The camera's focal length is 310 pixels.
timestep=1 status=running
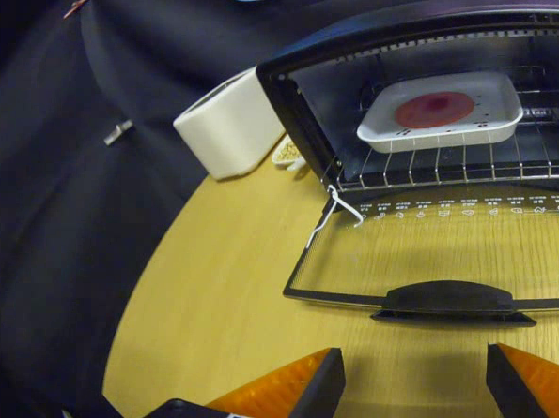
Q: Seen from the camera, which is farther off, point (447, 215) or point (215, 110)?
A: point (215, 110)
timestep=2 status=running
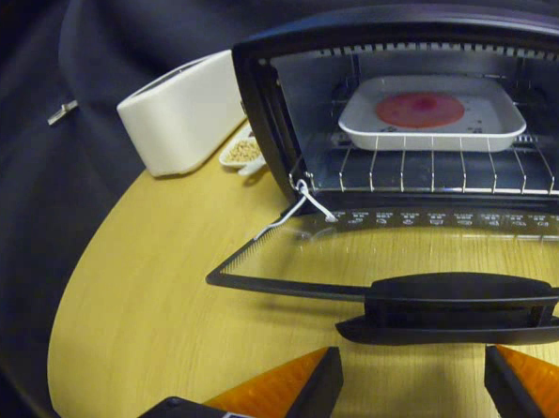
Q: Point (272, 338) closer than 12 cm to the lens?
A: no
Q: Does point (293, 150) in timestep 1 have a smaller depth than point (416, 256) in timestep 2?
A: no
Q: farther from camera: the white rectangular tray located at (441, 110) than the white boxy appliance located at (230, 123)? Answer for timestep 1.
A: no
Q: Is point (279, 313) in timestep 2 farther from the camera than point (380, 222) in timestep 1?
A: no
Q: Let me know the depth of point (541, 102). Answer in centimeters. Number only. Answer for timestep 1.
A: 22.9
